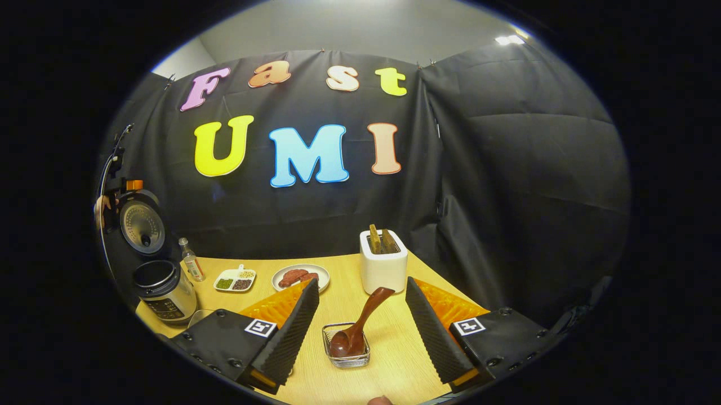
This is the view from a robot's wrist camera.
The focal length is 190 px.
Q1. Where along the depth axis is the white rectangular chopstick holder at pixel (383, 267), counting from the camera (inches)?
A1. I'd say 17.2 in.

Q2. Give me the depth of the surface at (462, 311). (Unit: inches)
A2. The surface at (462, 311) sits about 3.0 in away.

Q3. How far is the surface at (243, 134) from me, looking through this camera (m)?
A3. 0.640 m from the camera.

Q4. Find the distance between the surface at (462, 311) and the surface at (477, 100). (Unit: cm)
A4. It's about 101.2 cm.

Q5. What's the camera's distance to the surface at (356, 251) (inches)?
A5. 36.7 in from the camera.

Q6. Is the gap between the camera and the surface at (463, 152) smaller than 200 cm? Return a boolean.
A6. True

